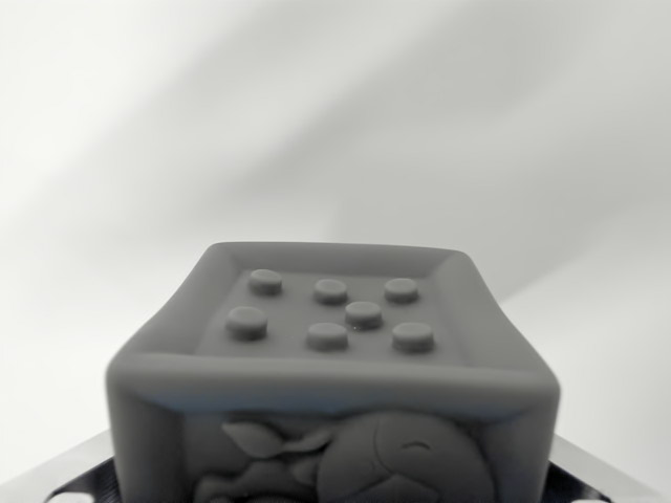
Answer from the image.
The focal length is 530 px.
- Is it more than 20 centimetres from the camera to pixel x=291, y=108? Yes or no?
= No
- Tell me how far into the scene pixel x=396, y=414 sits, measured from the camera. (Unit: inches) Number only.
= 2.7
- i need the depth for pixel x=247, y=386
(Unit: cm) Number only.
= 6.8
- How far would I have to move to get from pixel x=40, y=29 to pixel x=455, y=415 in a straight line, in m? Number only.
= 0.152
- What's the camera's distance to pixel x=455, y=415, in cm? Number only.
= 7.0
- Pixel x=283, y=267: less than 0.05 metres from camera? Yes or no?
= No
